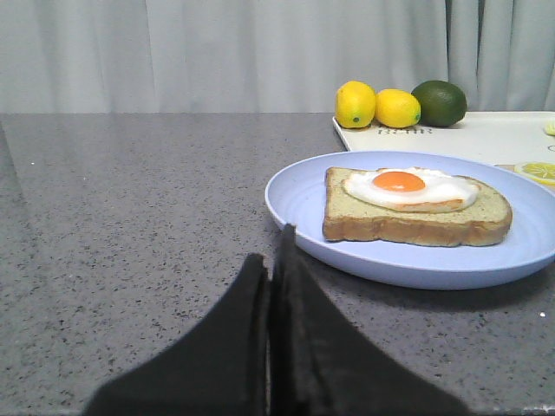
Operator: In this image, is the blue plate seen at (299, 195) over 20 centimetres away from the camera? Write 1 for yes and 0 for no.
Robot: 1
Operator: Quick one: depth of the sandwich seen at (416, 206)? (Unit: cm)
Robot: 31.5 centimetres
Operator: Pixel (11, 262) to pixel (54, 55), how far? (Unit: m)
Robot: 0.548 metres
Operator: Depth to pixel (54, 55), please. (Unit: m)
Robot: 0.738 metres
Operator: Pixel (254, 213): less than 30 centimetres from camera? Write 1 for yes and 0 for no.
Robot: 0
